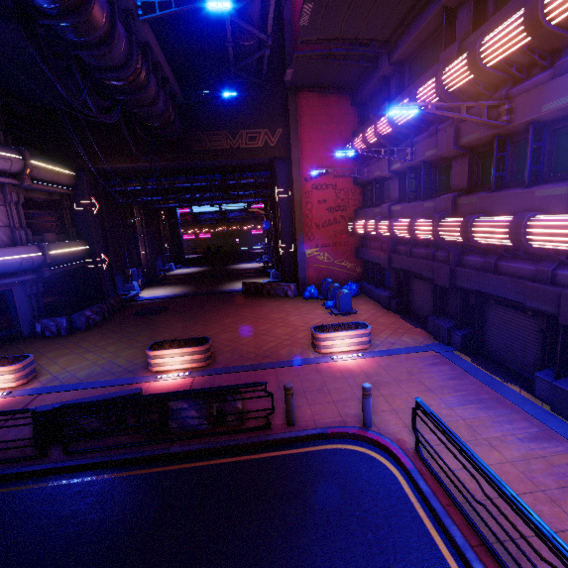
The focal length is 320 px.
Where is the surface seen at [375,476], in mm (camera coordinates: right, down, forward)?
(1851, 3902, 6476)

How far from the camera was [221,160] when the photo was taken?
68.8 ft

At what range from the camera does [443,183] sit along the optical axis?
41.3 feet

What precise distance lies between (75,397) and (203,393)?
546 cm

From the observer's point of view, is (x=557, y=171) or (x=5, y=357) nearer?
(x=557, y=171)

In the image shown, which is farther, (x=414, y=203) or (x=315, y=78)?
(x=315, y=78)

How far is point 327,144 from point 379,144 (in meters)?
4.14

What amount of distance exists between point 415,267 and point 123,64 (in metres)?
13.6

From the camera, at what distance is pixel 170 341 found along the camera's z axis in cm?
1193

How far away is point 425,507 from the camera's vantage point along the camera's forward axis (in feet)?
18.8

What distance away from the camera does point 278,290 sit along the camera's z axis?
21.6 metres

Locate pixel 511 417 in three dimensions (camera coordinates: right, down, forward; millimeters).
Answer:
(5461, 3217, 7718)

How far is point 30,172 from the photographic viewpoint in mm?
15824

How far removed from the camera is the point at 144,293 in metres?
25.6

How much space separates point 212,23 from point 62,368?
21.6 metres

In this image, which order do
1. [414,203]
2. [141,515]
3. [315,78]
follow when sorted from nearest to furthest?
1. [141,515]
2. [414,203]
3. [315,78]

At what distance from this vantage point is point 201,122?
20.5 meters

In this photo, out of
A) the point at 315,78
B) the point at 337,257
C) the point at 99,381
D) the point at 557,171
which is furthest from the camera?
the point at 337,257

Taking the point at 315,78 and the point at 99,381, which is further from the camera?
the point at 315,78

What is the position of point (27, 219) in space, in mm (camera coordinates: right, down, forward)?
(-14064, -3537, 17170)

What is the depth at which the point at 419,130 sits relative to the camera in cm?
1331

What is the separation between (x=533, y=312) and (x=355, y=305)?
386 inches

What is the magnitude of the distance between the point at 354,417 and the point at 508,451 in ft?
10.5
